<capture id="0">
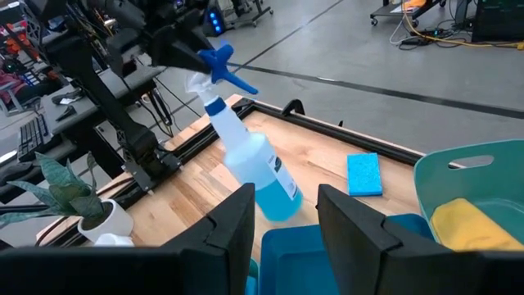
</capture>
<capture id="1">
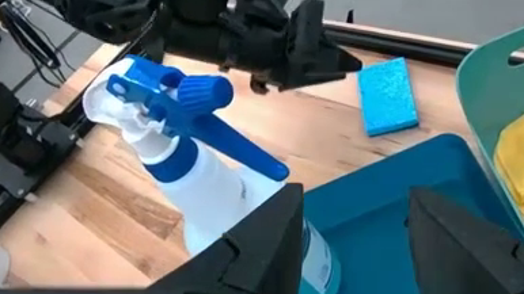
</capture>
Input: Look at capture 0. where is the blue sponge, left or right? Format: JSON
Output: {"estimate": "right"}
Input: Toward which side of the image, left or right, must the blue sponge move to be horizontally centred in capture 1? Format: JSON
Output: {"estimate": "left"}
